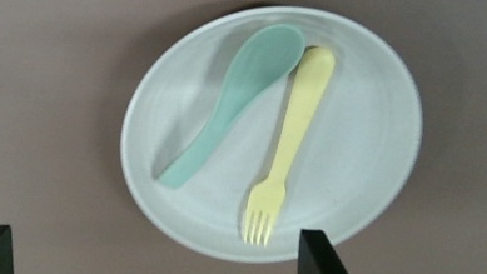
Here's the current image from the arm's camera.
(1) Using clock directions with 12 straight ahead, is the plate at (356, 157) nearer 3 o'clock or 9 o'clock for someone behind the camera facing the same way?
Solution: 3 o'clock.
(2) If each half of the frame held a separate inventory, which half's inventory, left or right, would be missing the plate at (356, 157)?
Solution: Left.
